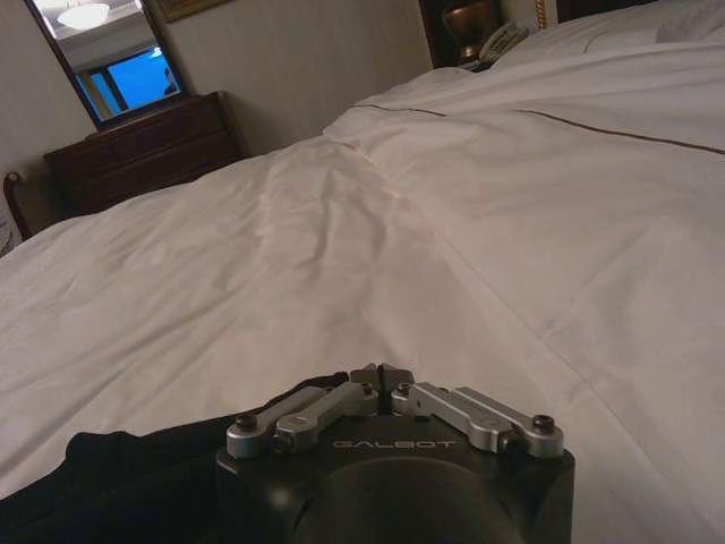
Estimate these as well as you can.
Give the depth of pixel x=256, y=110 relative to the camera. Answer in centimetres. 329 cm
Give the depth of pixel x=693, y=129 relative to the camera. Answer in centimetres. 35 cm
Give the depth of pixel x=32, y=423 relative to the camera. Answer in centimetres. 45 cm
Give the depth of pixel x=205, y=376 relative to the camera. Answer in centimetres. 43 cm
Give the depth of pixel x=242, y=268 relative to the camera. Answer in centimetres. 66 cm
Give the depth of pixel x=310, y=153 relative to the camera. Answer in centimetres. 112 cm
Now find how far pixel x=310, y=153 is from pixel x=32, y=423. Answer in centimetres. 84 cm
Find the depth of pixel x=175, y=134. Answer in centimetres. 281 cm
